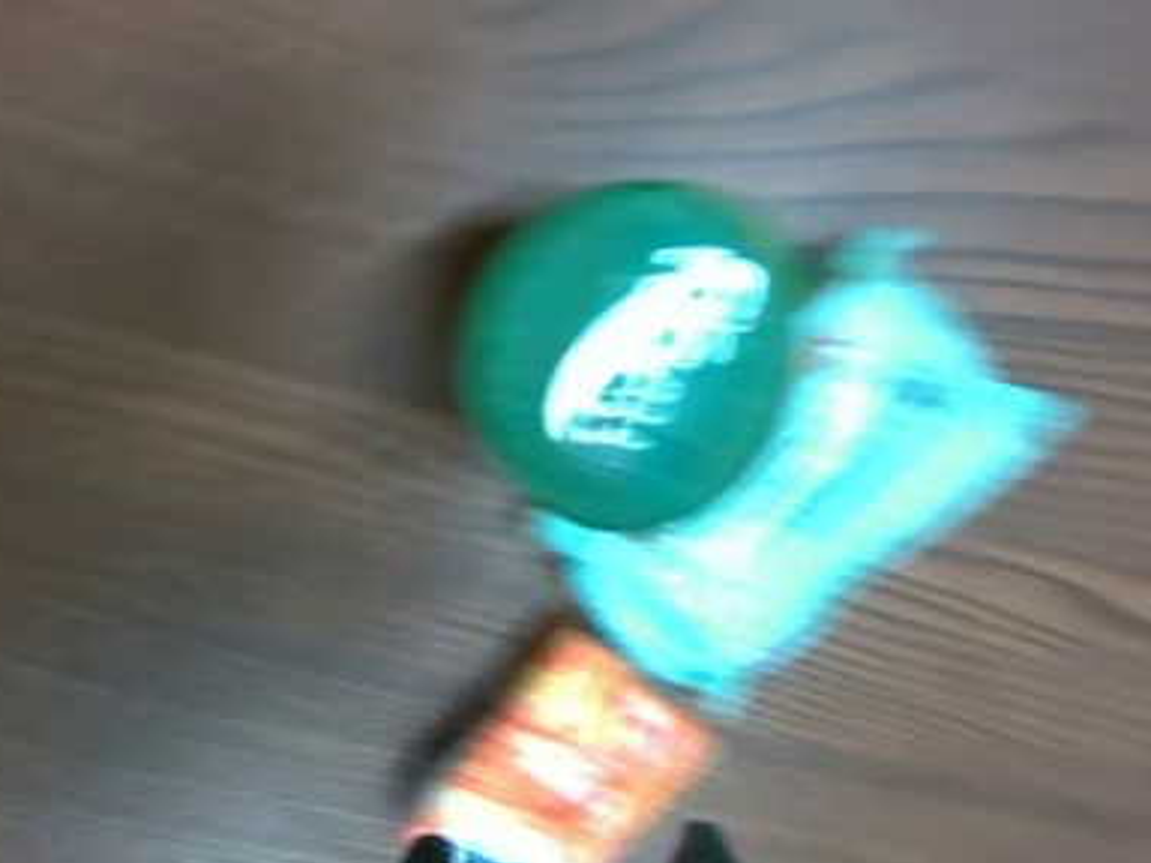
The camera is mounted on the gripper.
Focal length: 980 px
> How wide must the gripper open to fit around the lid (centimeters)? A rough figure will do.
6 centimetres wide.
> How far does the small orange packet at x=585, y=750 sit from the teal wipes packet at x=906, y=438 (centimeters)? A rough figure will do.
It comes to 11 centimetres.
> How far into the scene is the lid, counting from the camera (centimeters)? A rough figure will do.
About 17 centimetres from the camera.
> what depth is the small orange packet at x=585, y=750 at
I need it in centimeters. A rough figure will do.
Roughly 26 centimetres from the viewpoint.
